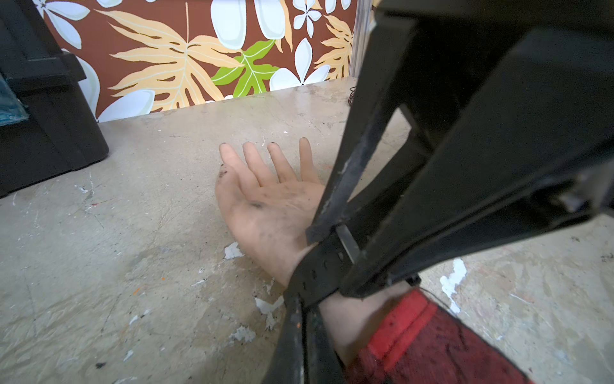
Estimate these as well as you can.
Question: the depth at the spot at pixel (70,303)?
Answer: 14.8cm.

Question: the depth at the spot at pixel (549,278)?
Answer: 17.0cm.

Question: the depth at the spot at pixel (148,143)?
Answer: 32.8cm.

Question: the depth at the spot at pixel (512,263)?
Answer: 18.0cm.

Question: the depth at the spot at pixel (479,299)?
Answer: 15.7cm.

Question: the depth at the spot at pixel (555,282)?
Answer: 16.8cm.

